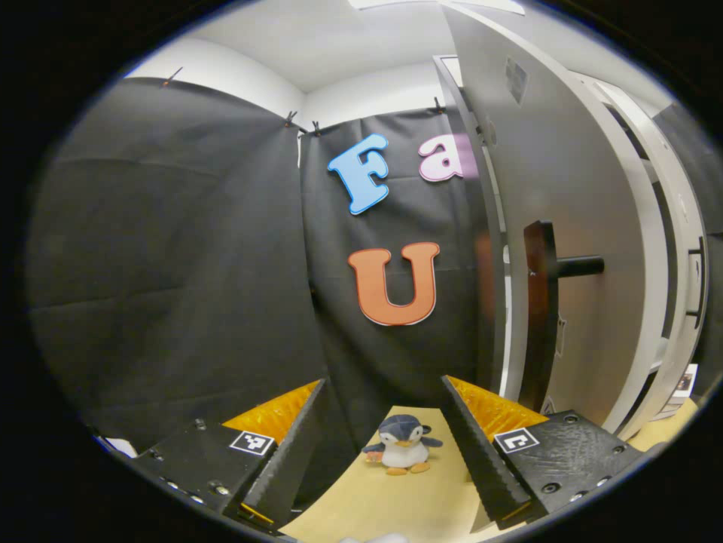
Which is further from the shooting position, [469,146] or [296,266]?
[296,266]

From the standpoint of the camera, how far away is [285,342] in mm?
759

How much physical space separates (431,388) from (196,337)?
82.1 cm

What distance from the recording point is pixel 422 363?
80.3 centimetres

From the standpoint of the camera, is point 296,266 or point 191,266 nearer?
point 191,266

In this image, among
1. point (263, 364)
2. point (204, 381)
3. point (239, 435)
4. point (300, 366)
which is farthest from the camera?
point (300, 366)

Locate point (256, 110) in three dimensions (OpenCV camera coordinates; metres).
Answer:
(-0.420, -0.683, 0.651)

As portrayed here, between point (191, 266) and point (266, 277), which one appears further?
point (266, 277)

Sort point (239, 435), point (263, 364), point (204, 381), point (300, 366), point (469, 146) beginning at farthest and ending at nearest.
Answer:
point (300, 366) → point (263, 364) → point (204, 381) → point (469, 146) → point (239, 435)

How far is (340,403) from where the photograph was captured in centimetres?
94.8

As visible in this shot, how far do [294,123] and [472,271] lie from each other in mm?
982

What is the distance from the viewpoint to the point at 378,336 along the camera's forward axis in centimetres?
86.8

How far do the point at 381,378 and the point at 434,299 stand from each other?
0.423 m

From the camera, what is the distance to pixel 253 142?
26.62 inches

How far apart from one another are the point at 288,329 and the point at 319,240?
15.31 inches

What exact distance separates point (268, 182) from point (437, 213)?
23.66 inches

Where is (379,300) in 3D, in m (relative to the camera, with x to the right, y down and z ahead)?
(0.063, 0.119, 0.863)

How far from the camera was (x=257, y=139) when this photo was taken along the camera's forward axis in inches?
27.16

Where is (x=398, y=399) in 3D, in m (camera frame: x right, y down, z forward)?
(0.138, 0.589, 0.845)

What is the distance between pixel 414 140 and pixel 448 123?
0.539ft

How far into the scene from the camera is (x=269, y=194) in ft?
2.483

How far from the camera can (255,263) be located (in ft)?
2.318

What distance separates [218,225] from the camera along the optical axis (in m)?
0.601
